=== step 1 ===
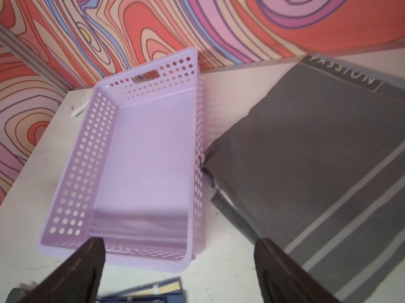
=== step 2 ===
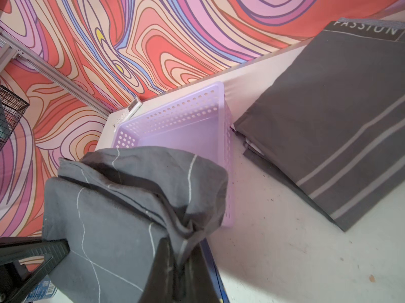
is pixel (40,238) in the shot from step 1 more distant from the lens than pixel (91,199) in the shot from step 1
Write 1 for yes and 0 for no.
0
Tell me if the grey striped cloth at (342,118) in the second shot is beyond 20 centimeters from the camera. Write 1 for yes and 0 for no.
1
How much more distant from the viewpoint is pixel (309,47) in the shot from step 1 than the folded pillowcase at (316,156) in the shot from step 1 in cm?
10.6 centimeters.
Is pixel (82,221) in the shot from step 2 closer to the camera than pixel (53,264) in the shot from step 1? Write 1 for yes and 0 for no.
1
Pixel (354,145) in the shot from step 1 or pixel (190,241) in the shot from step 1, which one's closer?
Pixel (190,241) in the shot from step 1.
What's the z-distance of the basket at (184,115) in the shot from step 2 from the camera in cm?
42.8 centimeters.
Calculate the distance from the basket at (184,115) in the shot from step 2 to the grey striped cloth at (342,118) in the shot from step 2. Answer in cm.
29.8 centimeters.
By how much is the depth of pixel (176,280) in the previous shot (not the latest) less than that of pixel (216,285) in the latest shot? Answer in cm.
4.1 centimeters.
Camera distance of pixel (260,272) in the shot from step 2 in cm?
26.0 centimeters.
